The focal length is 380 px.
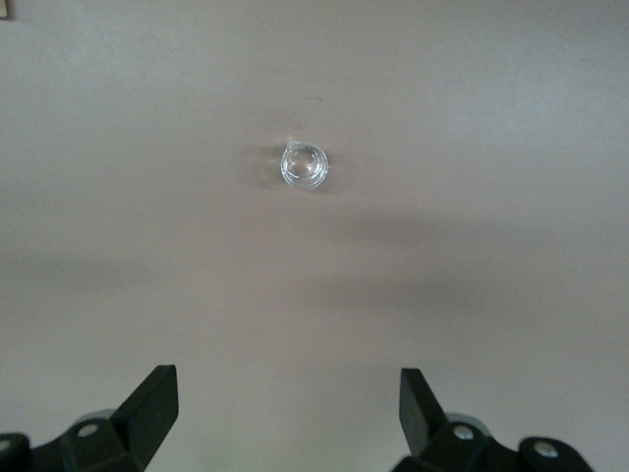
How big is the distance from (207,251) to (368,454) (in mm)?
398

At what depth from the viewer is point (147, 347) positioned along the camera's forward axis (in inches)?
19.38

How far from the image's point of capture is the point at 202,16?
392 millimetres

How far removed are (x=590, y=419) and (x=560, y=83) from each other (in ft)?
1.710

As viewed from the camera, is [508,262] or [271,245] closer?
[271,245]

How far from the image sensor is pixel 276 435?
55.2 cm

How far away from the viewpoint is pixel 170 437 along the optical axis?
536mm

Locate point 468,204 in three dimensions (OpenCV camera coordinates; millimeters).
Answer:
(191, -43, 480)

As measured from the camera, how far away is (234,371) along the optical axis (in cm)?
51.5

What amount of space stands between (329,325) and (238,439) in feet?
0.725

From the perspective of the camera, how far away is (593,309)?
54.5cm

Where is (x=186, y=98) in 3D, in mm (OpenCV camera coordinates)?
(-142, -151, 412)

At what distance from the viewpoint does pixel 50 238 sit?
0.440 m

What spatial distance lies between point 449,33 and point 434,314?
13.67 inches

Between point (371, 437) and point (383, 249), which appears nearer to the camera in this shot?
point (383, 249)

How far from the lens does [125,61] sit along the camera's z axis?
39.7cm

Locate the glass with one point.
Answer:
[304, 165]

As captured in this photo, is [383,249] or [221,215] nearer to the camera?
[221,215]
